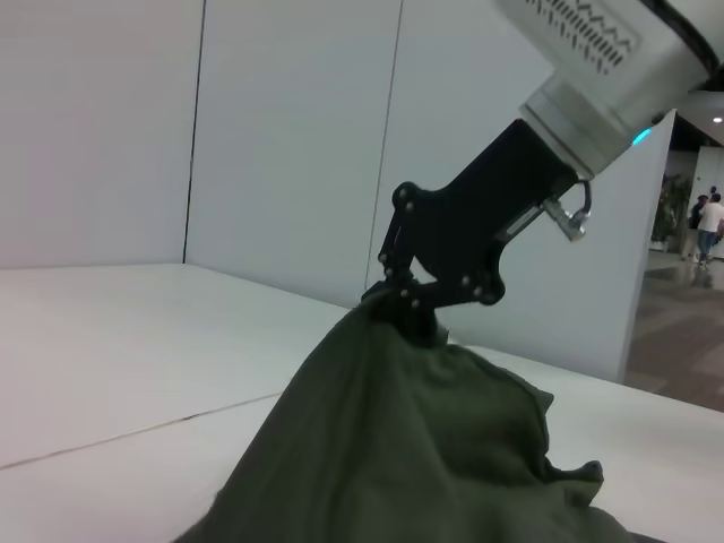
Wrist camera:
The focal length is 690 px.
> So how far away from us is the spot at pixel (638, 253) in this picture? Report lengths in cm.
84.3
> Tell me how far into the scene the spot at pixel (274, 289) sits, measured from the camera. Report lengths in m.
1.149
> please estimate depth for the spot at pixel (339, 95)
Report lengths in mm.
1070
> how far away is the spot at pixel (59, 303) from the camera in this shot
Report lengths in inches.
34.4
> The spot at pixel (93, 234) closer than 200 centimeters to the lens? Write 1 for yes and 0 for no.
1
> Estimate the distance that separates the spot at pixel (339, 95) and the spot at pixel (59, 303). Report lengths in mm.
509
